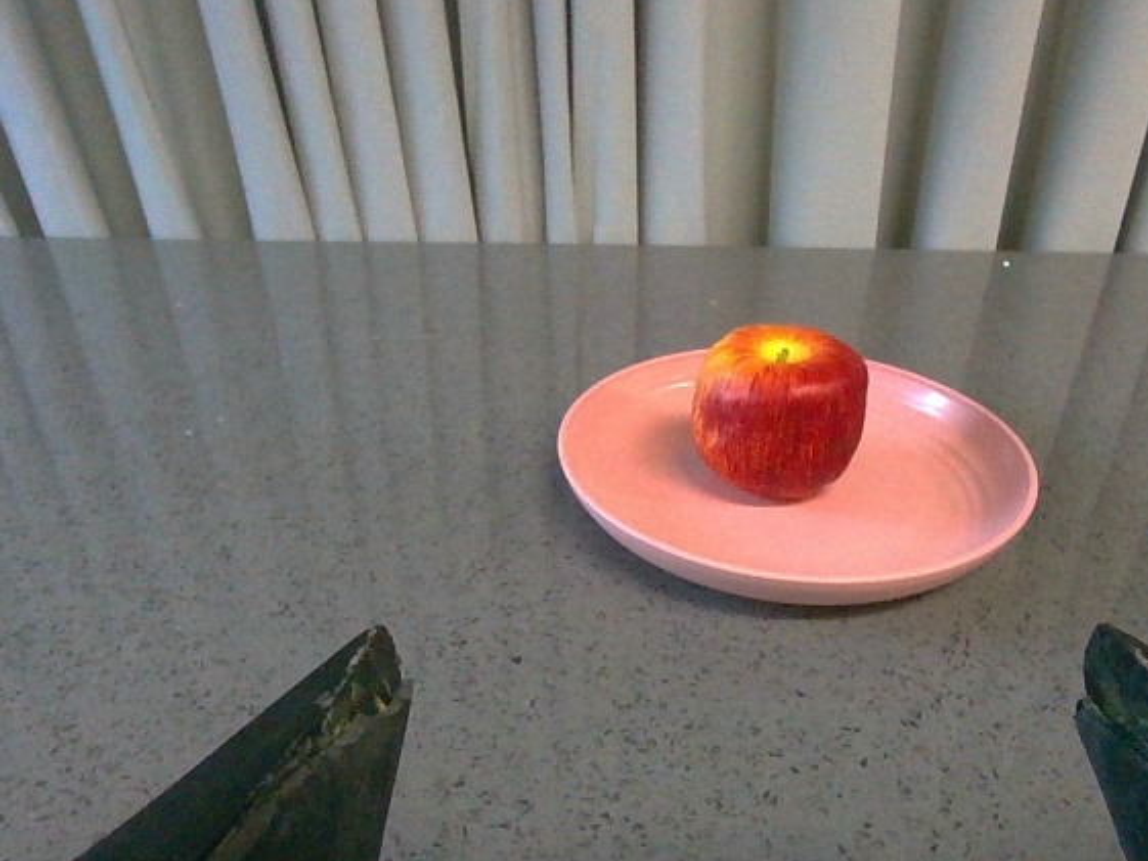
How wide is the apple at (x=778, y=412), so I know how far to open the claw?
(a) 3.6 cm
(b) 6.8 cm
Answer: b
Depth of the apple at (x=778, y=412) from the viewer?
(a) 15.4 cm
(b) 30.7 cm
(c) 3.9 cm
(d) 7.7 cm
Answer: b
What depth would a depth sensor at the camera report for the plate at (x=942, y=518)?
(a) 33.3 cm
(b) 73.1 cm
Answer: a
